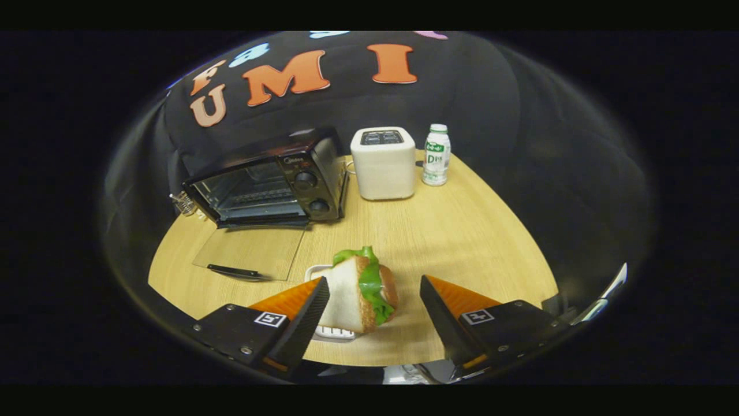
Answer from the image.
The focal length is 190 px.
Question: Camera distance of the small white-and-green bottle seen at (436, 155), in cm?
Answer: 37.3 centimetres, roughly.

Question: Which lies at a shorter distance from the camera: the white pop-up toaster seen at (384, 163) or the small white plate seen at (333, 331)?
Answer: Pretty sure it's the small white plate.

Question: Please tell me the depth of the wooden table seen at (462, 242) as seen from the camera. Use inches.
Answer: About 12.1 inches from the camera.

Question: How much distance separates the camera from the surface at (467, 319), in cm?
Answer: It's roughly 7.1 centimetres from the lens.

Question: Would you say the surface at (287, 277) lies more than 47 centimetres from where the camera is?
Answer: no

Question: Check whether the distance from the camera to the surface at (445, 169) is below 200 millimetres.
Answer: no

